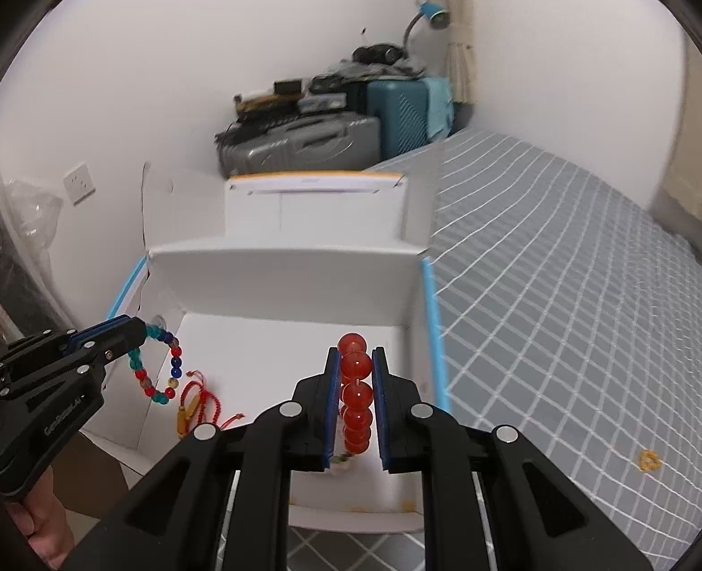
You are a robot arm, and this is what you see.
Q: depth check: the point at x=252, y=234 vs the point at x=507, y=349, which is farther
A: the point at x=252, y=234
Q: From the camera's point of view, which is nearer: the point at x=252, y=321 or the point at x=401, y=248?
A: the point at x=401, y=248
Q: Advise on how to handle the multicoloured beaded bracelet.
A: Hold it gently and avoid pulling hard, so the string doesn't snap and scatter the beads.
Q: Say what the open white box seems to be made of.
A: Cardboard
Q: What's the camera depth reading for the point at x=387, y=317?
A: 33.2 centimetres
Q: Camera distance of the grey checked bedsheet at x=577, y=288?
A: 39.6 centimetres
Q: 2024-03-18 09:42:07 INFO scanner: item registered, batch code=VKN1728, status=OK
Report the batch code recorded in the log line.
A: The batch code recorded is VKN1728.
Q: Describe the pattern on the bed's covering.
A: White crisscrossing lines on grey
